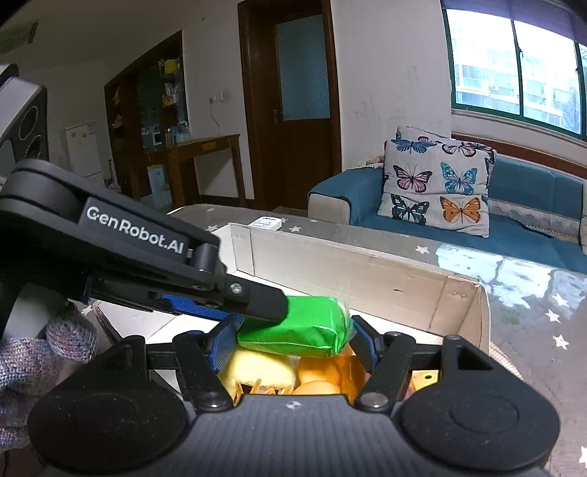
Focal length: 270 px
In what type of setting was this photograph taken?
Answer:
An indoor living area
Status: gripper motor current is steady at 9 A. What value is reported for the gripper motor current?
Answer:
The reported gripper motor current is 9 A.
Need depth of the spot at x=319, y=368 from the camera. Give it in centimetres.
Answer:
16.3
What is the depth value of the spot at x=402, y=243 in centimetres?
Answer:
42.0
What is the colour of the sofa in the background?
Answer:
The sofa is blue.
Length of the straight line joining the spot at x=230, y=141 and the spot at x=402, y=243 in centimetres?
Answer:
225.3
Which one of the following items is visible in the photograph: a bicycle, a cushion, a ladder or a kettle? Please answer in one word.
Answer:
Cushion
Quick check: how far is the white cardboard box near x=367, y=273 from the point near x=256, y=371 in centimetres?
Answer:
14.7
